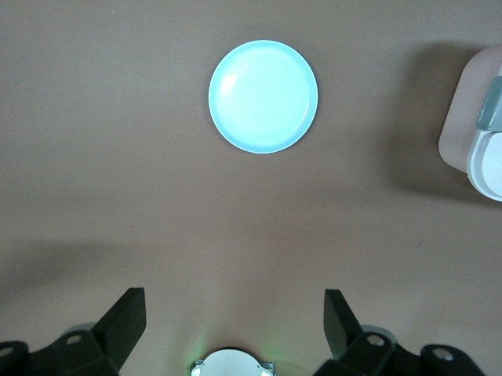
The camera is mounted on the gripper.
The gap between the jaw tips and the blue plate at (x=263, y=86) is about 434 millimetres.
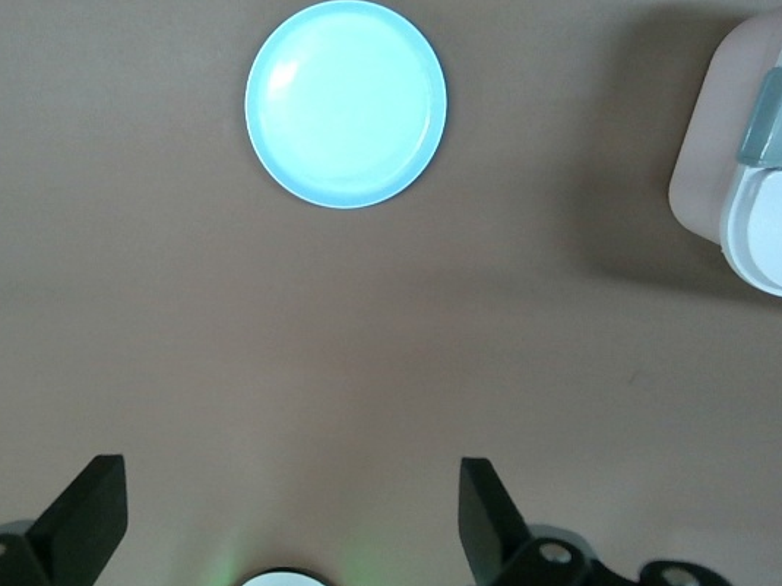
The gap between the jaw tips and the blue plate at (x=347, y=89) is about 436 millimetres.
